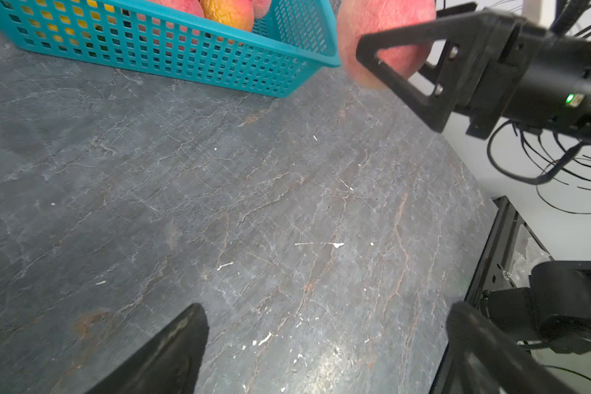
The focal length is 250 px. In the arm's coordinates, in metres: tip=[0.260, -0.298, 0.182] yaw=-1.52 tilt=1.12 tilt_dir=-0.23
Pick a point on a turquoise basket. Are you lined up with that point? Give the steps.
Turquoise basket: at (63, 17)
Where the gripper would land if lowered vertically: (227, 333)
Gap right in the image: about -0.191 m
Gap up in the image: about 0.208 m
Image right, in the arm's axes = (cos(yaw), sin(yaw)) = (cos(-1.52), sin(-1.52)) = (0.051, -0.999)
Image up, in the arm's axes = (-sin(yaw), cos(yaw)) = (0.999, 0.051)
Move = gap right * image right + gap up * image up = -0.191 * (0.051, -0.999) + 0.208 * (0.999, 0.051) = (0.198, 0.201) m
Target = tip + move = (0.260, -0.298) + (0.198, 0.201) = (0.458, -0.097) m
Length of the move = sqrt(0.198^2 + 0.201^2) = 0.282 m
Lined up (within 0.02 m)? 0.282 >= 0.02, so no
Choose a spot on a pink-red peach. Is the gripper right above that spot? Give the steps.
Pink-red peach: at (390, 0)
Where the gripper would land if lowered vertically: (227, 333)
Gap right in the image: about 0.026 m
Gap up in the image: about 0.173 m
Image right, in the arm's axes = (cos(yaw), sin(yaw)) = (cos(-1.52), sin(-1.52)) = (0.051, -0.999)
Image up, in the arm's axes = (-sin(yaw), cos(yaw)) = (0.999, 0.051)
Move = gap right * image right + gap up * image up = 0.026 * (0.051, -0.999) + 0.173 * (0.999, 0.051) = (0.174, -0.017) m
Target = tip + move = (0.260, -0.298) + (0.174, -0.017) = (0.434, -0.315) m
Length of the move = sqrt(0.174^2 + (-0.017)^2) = 0.175 m
Lined up (within 0.02 m)? 0.175 >= 0.02, so no
